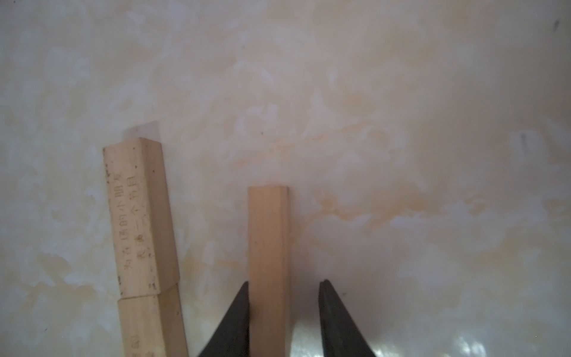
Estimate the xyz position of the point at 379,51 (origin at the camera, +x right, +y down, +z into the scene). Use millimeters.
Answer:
(47, -58, 98)

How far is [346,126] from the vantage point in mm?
99

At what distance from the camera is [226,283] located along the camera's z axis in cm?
10.8

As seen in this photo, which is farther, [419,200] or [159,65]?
[159,65]

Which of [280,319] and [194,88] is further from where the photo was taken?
[194,88]

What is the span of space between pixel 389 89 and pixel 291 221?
0.077 m

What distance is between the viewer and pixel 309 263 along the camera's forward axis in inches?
3.95

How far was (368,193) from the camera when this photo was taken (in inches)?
3.80

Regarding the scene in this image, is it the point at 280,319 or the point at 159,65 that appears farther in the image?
the point at 159,65

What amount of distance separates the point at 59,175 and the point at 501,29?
25.6 cm

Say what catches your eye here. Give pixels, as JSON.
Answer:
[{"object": "plain wood block", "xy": [268, 234]}]

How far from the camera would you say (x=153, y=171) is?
4.29 inches

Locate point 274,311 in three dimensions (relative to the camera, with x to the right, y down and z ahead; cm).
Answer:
(-0.3, 4.9, 7.9)

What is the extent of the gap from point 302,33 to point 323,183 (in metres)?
0.074

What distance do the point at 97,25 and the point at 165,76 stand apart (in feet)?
0.209

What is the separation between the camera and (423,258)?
3.60 inches

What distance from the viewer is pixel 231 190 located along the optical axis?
109 mm

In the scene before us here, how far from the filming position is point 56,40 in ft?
0.448
